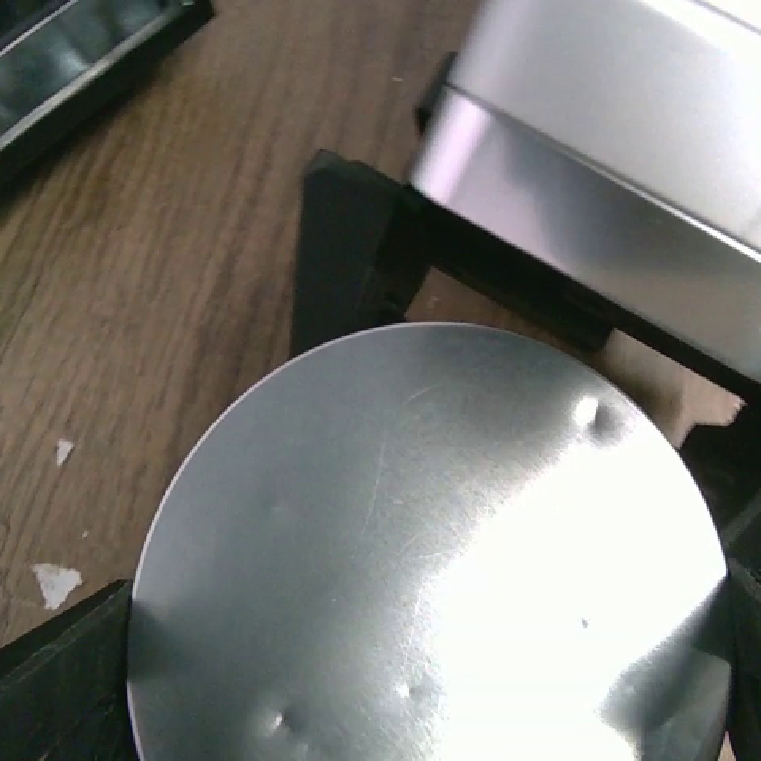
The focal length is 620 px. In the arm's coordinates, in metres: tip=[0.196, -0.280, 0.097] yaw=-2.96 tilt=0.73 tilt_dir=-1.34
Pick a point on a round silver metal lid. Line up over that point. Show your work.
Round silver metal lid: pixel (433, 547)
Going straight down, the gripper lands at: (435, 612)
Gap right in the picture: about 0.000 m
Gap up in the picture: about 0.009 m
Picture right, in the arm's axes = (cos(yaw), sin(yaw)) = (cos(-2.96), sin(-2.96)) = (-0.984, -0.181)
Picture up, in the arm's axes = (-sin(yaw), cos(yaw)) = (0.181, -0.984)
Move = gap right * picture right + gap up * picture up = 0.000 * (-0.984, -0.181) + 0.009 * (0.181, -0.984) = (0.002, -0.009) m
Target = tip + move = (0.196, -0.280) + (0.002, -0.009) = (0.198, -0.289) m
Length of the move = sqrt(0.002^2 + (-0.009)^2) = 0.009 m
Lined up already (within 0.02 m)? 0.009 < 0.02, so yes
